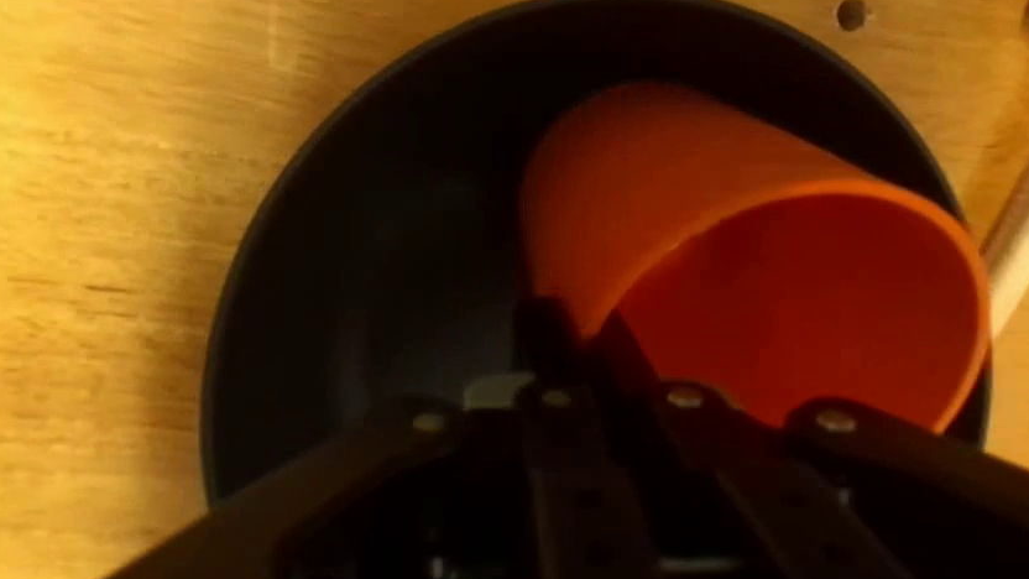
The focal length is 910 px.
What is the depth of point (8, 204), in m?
0.218
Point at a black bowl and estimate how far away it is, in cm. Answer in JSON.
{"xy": [372, 286], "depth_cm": 23.1}
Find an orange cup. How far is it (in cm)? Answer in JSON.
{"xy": [790, 280], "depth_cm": 21.2}
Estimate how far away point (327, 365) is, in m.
0.225
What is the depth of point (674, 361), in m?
0.223
